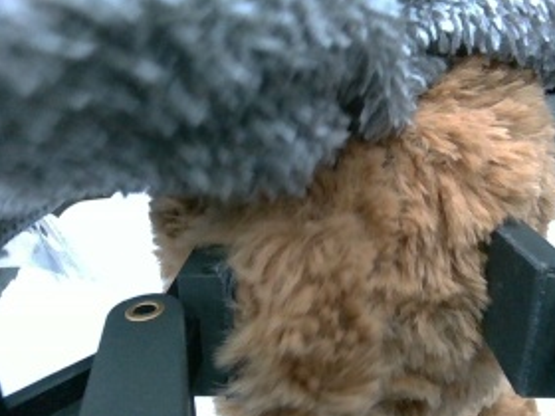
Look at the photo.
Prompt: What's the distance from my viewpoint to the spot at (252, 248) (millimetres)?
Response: About 84 millimetres.

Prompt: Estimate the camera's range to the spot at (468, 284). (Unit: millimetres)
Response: I'd estimate 83 millimetres.

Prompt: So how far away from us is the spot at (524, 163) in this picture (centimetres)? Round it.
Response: Roughly 7 centimetres.

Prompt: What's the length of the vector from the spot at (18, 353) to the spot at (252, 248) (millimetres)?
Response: ~418 millimetres

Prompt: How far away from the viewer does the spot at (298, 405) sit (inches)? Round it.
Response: Maybe 3 inches.

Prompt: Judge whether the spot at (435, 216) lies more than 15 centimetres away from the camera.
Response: no

